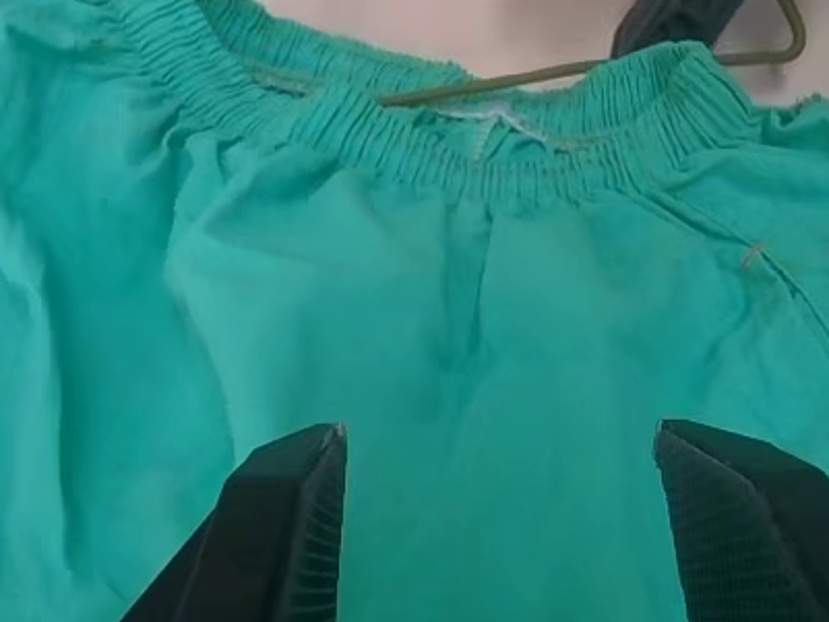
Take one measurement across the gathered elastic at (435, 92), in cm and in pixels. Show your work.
True size: about 18.2 cm
Edges: (128, 35), (725, 146)
Size in pixels = sqrt((725 - 128)^2 + (146 - 35)^2) = 607 px
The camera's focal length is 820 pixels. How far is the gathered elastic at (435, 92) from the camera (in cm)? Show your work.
Distance = focal length * true size / size in pixels = 820 * 18.2 / 607 = 24.6 cm
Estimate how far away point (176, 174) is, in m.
0.233
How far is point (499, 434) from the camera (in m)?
0.183
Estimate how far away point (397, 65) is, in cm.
27.7
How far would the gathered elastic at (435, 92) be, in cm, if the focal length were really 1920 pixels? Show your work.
Distance = focal length * true size / size in pixels = 1920 * 18.2 / 607 = 57.6 cm
